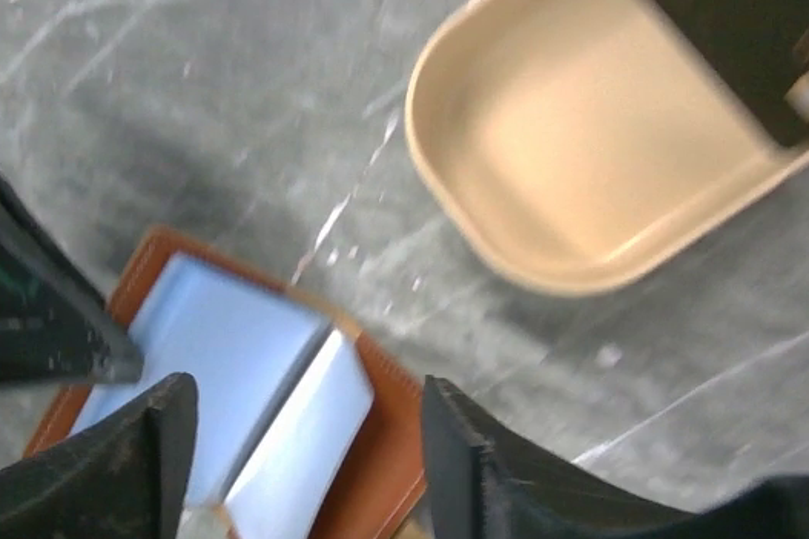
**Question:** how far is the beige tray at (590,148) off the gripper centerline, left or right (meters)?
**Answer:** My estimate is 0.101 metres to the right.

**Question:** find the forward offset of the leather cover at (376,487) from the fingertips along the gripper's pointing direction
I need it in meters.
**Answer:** 0.023 metres more.

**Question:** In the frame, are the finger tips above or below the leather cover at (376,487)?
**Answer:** In the frame, the finger tips are above the leather cover at (376,487).

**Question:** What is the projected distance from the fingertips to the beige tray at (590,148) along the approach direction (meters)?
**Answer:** About 0.122 metres, forward only.

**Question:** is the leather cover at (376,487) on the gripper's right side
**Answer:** Yes

